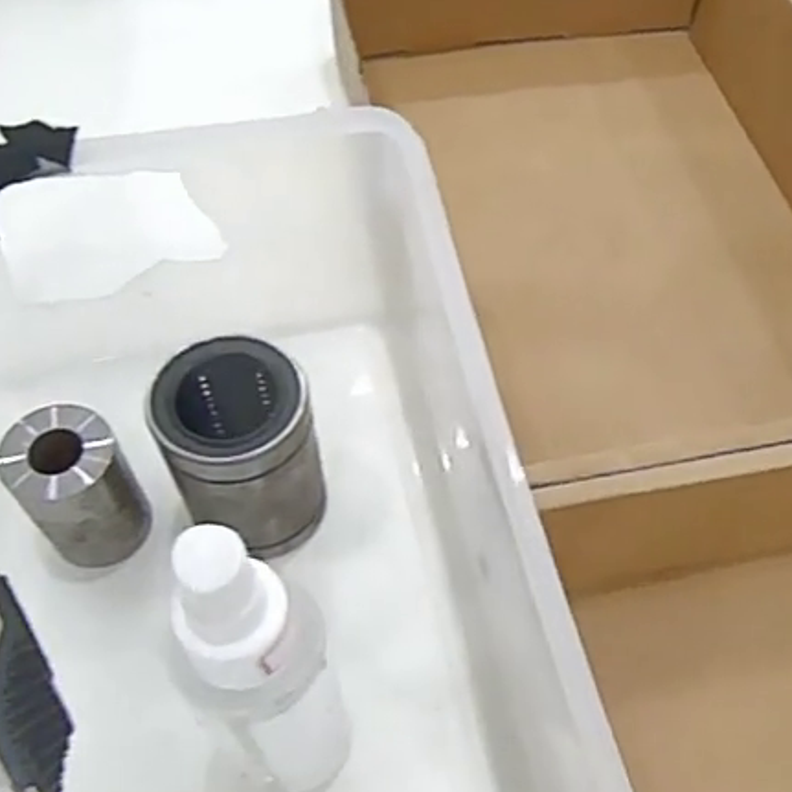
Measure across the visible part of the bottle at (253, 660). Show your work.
Physical size ≈ 3.4 cm
Edge pixels: (189, 677), (324, 642)
Size in the image = sqrt((324 - 189)^2 + (677 - 642)^2) = 139 px
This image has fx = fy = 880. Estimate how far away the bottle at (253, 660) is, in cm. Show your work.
Distance = focal length * physical size / size in the image = 880 * 3.4 / 139 = 21.5 cm
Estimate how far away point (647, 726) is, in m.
0.31
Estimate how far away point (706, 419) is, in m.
0.37
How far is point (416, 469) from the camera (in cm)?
35.4
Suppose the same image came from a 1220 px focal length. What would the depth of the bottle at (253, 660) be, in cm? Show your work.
Distance = focal length * physical size / size in the image = 1220 * 3.4 / 139 = 29.8 cm
